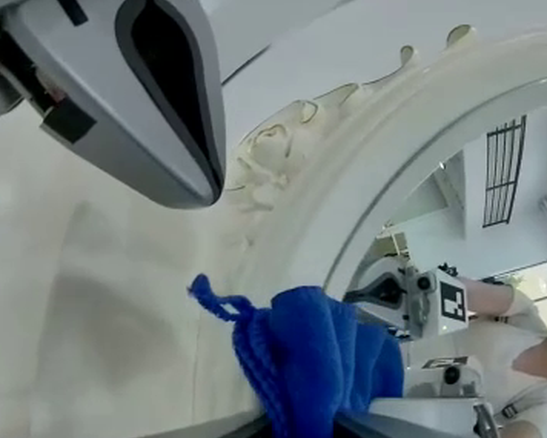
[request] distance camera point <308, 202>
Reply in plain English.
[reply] From the viewpoint of this photo, point <308, 202> is 15.5 cm away.
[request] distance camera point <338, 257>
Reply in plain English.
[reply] From the viewpoint of this photo, point <338, 257> is 15.9 cm away.
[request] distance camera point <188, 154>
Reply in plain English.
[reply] From the viewpoint of this photo, point <188, 154> is 9.8 cm away.
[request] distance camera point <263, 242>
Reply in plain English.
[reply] From the viewpoint of this photo, point <263, 242> is 16.3 cm away.
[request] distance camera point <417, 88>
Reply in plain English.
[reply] From the viewpoint of this photo, point <417, 88> is 15.0 cm away.
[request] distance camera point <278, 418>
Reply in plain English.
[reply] From the viewpoint of this photo, point <278, 418> is 6.6 cm away.
